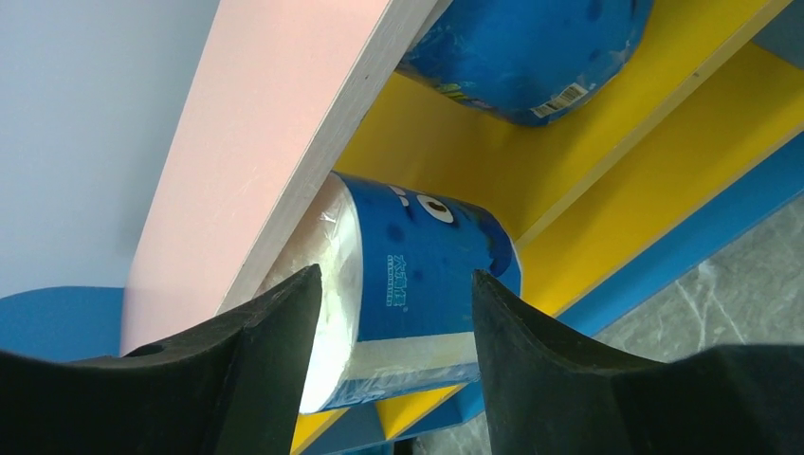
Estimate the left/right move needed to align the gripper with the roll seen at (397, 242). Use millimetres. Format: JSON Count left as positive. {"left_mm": -1}
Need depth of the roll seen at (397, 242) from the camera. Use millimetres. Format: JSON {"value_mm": 164}
